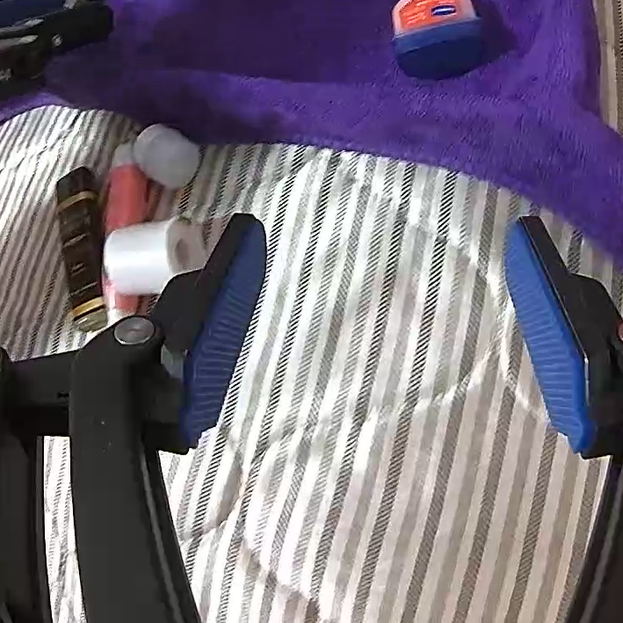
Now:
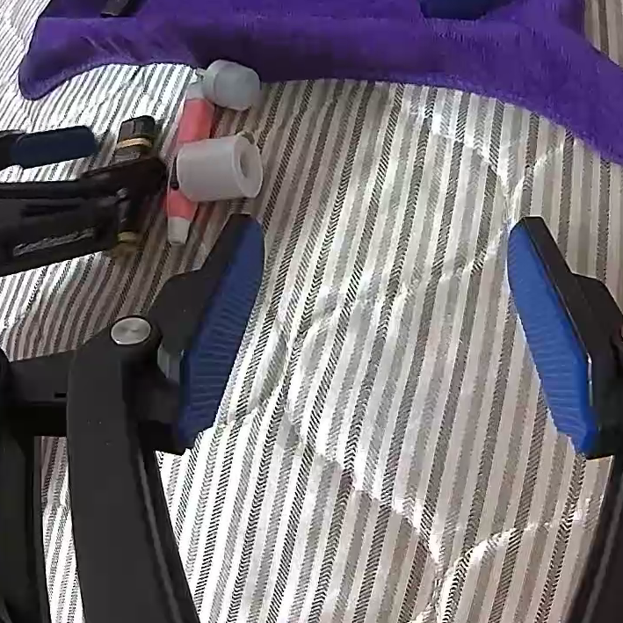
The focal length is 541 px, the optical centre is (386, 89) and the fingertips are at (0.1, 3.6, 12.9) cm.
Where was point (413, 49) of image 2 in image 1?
[388, 120]
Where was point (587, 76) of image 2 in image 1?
[602, 166]
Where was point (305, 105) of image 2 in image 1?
[259, 175]
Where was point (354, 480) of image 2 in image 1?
[320, 610]
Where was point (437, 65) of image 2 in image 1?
[417, 139]
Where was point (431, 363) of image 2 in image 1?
[405, 500]
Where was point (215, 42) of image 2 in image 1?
[157, 95]
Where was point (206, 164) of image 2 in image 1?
[136, 256]
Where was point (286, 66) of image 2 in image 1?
[237, 130]
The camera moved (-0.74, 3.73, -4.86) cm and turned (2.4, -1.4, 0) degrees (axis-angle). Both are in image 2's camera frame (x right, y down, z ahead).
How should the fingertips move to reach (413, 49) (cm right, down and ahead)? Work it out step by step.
Same point in image 1: (388, 120)
Lens distortion: small
With the camera's turn undone = (388, 120) rotated by (-2.4, 1.4, 0) degrees = (401, 143)
Parallax in y = 143 - 49 = 94 px
Pixels from centre = 143 - 89 = 54 px
Depth = (focal length * move down - pixels from centre * move ahead) / parallax = (541 * 3.73 - 54 * (-4.86)) / 94 = (2017.93 - (-262.44)) / 94 = 2280.37 / 94 = 24.3 cm
Right of the camera = (x - centre x) * depth / focal length = (413 - 386) * 24.3 / 541 = 1.2 cm
Down from the camera = (y - centre y) * depth / focal length = (49 - 89) * 24.3 / 541 = -1.8 cm
Offset = (right, down, depth) - fingertips = (1.2, -1.8, 24.3) - (0.1, 3.6, 12.9) = (1.1, -5.4, 11.4) cm
Is that point where the fingertips would close? no
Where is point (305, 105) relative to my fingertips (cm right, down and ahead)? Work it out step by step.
Same point in image 1: (259, 175)
Lens distortion: small
With the camera's turn undone = (259, 175) rotated by (-2.4, 1.4, 0) degrees = (272, 198)
Parallax in y = 198 - 105 = 93 px
Pixels from centre = 198 - 89 = 109 px
Depth = (focal length * move down - pixels from centre * move ahead) / parallax = (541 * 3.73 - 109 * (-4.86)) / 93 = (2017.93 - (-529.74)) / 93 = 2547.67 / 93 = 27.4 cm
Right of the camera = (x - centre x) * depth / focal length = (305 - 386) * 27.4 / 541 = -4.1 cm
Down from the camera = (y - centre y) * depth / focal length = (105 - 89) * 27.4 / 541 = 0.8 cm
Offset = (right, down, depth) - fingertips = (-4.1, 0.8, 27.4) - (0.1, 3.6, 12.9) = (-4.2, -2.8, 14.5) cm
Is that point where the fingertips would close? no
